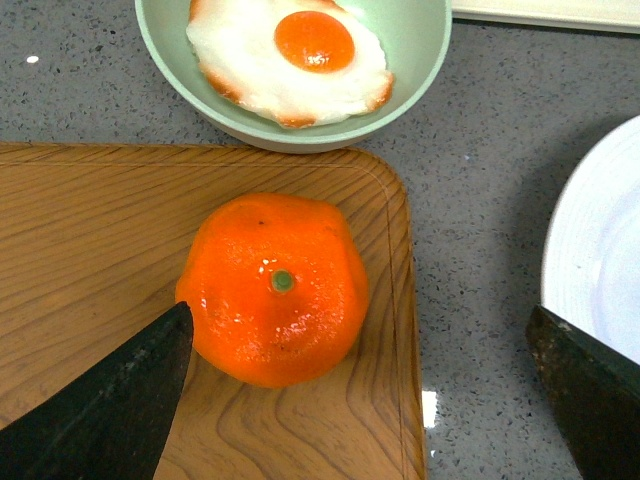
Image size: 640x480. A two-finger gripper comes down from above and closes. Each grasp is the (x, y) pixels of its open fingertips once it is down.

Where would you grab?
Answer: [[158, 273], [384, 302]]

